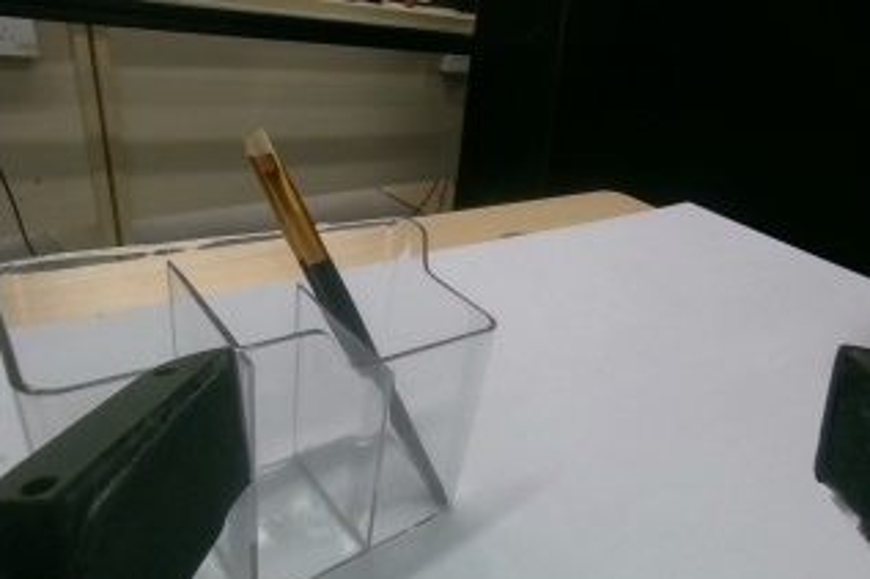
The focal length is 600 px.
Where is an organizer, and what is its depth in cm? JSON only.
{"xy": [105, 311], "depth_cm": 16.3}
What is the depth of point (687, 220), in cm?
62.8
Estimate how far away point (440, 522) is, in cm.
23.2
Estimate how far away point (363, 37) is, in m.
1.139
